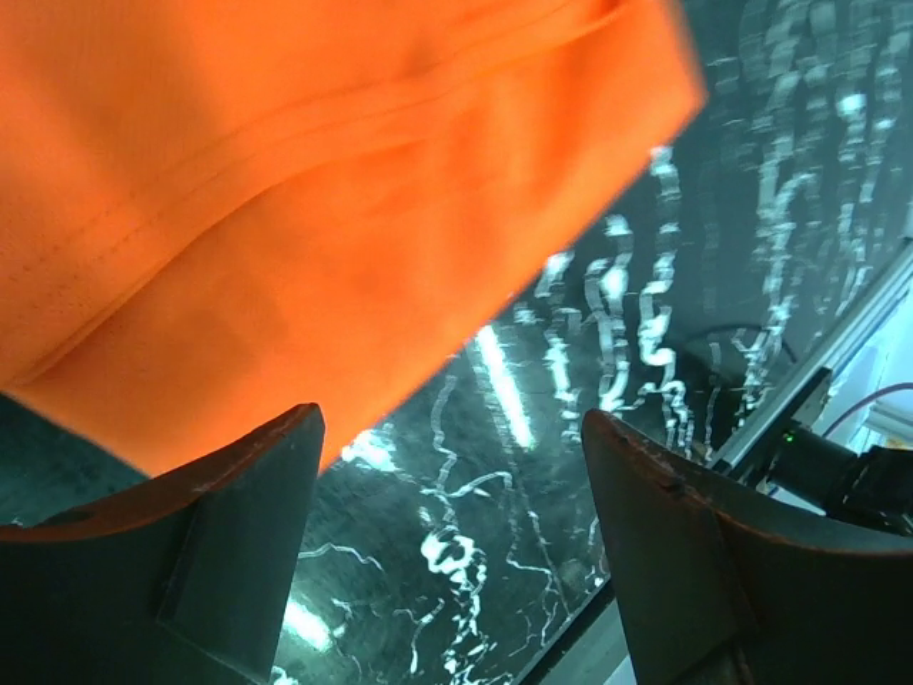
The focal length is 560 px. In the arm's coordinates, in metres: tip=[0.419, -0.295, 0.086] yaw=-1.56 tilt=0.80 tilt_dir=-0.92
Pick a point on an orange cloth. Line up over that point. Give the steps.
Orange cloth: at (271, 203)
Where the gripper would land: (359, 358)
Offset right in the image: about -0.023 m
Offset up in the image: about 0.052 m
Image right, in the arm's axes = (cos(yaw), sin(yaw)) = (cos(-1.56), sin(-1.56)) = (0.011, -1.000)
Image up, in the arm's axes = (-sin(yaw), cos(yaw)) = (1.000, 0.011)
Move = offset right * image right + offset up * image up = -0.023 * (0.011, -1.000) + 0.052 * (1.000, 0.011) = (0.052, 0.024) m
New position = tip + move = (0.419, -0.295) + (0.052, 0.024) = (0.471, -0.271) m
Distance to move = sqrt(0.052^2 + 0.024^2) = 0.057 m
Lined up to begin with (within 0.02 m)? 0.057 >= 0.02, so no
